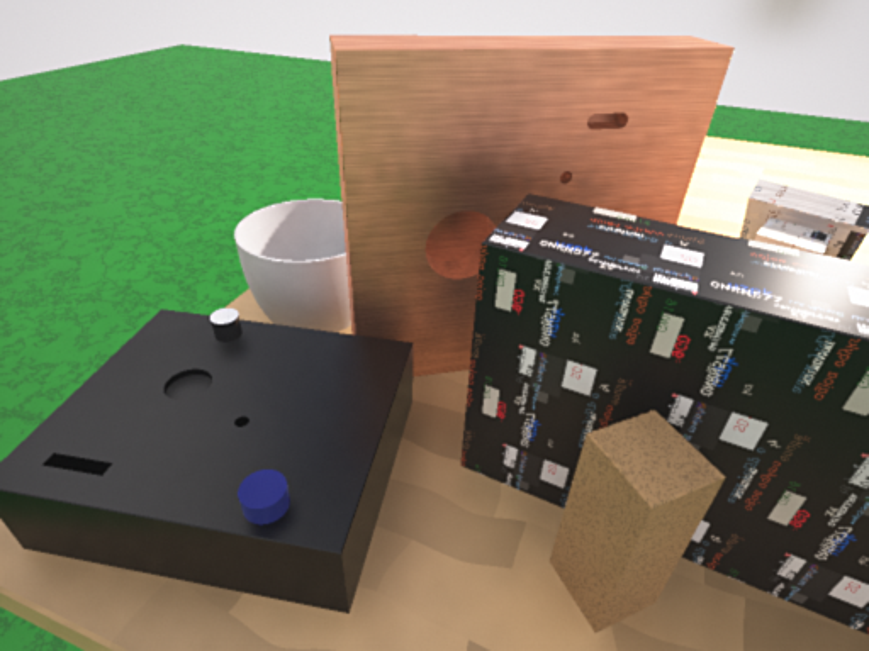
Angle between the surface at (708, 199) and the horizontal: 0°
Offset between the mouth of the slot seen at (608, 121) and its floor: 1.4 centimetres
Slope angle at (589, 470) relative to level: 90°
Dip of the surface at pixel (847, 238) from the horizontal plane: 52°
